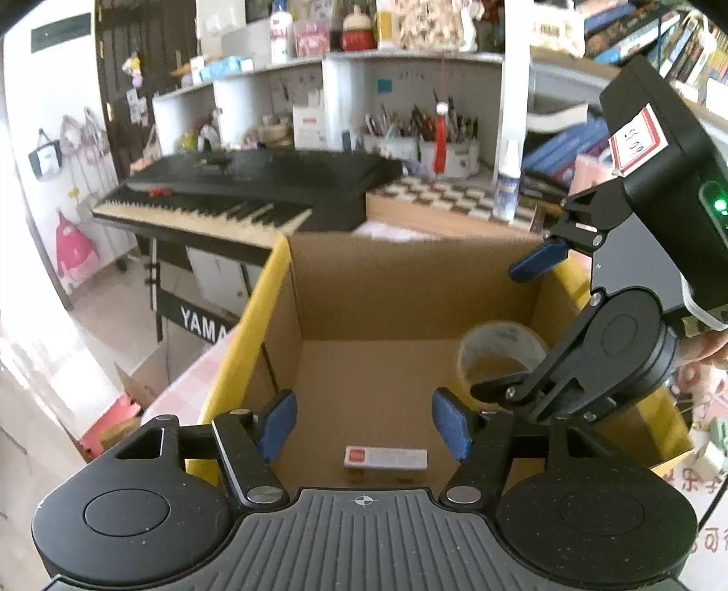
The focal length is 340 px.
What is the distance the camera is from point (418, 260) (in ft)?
0.882

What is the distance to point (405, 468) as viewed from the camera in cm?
19.4

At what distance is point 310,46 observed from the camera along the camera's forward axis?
0.579m

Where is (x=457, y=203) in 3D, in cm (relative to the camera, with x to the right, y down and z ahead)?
(14.0, -16.8, 48.9)

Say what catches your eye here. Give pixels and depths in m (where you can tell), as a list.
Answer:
- cardboard box (410,291): 0.287 m
- tape roll (501,350)
- small white packet (386,457): 0.200 m

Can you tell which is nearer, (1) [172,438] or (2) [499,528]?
(2) [499,528]

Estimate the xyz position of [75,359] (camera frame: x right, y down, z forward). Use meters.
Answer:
(-1.525, 0.242, 1.288)

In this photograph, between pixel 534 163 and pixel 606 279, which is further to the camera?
pixel 534 163

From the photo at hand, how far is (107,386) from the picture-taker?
1.176m

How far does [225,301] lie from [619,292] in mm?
1366

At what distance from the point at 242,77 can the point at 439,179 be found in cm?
71.0

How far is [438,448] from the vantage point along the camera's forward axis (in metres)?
0.235

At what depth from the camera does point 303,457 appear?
0.235 meters

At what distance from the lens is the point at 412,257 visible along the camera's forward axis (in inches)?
10.53

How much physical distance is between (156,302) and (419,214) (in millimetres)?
1017

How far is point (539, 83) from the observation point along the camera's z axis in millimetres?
570

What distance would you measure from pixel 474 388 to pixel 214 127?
109.9 cm

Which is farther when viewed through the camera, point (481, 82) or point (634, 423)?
point (481, 82)
